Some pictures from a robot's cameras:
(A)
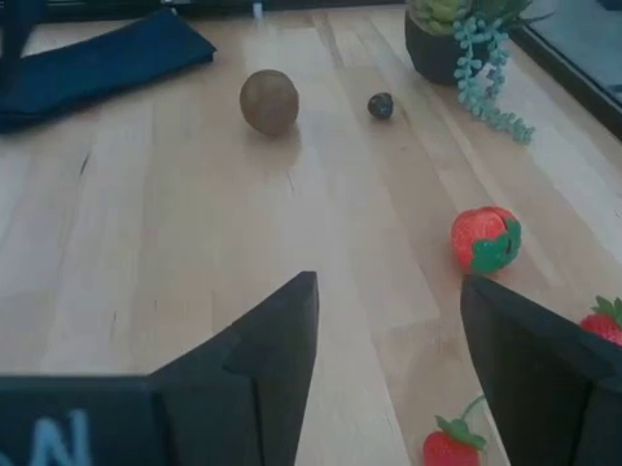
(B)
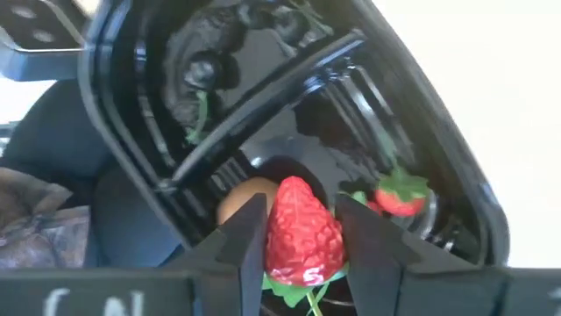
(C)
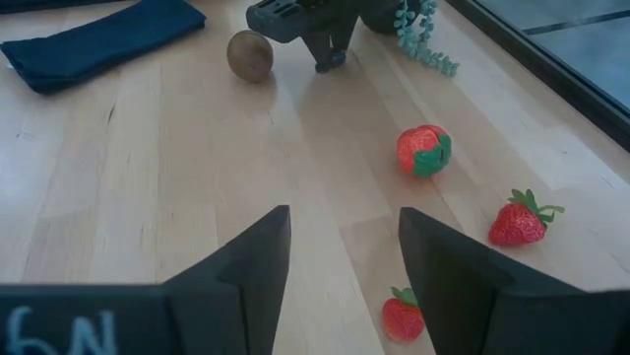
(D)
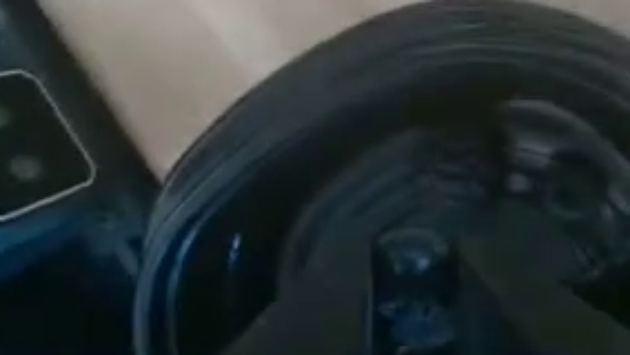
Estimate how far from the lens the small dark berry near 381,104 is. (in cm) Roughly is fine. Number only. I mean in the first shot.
39
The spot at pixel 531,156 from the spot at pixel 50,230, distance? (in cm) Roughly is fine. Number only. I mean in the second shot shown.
65
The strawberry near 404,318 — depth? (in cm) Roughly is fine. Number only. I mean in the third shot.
20
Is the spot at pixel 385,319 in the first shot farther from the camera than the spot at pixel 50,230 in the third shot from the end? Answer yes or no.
No.
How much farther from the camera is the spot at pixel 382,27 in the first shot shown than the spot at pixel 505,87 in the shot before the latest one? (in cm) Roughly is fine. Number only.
18
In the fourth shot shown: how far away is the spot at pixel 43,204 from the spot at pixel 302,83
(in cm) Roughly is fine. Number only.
9
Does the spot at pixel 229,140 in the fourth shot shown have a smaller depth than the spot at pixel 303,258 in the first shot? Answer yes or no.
Yes.
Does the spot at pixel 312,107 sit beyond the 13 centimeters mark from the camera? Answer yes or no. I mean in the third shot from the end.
Yes.
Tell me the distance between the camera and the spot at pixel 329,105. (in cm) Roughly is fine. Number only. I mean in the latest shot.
16
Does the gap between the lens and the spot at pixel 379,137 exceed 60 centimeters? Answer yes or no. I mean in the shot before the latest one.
No.
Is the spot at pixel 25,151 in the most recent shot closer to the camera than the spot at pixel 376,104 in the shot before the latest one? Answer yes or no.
Yes.
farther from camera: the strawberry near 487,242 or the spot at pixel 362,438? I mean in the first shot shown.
strawberry near 487,242
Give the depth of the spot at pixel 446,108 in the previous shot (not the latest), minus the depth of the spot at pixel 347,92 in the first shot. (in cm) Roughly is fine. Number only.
-9
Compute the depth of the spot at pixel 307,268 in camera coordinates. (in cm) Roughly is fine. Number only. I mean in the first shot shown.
28
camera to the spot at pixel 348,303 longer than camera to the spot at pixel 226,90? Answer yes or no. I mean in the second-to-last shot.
No.
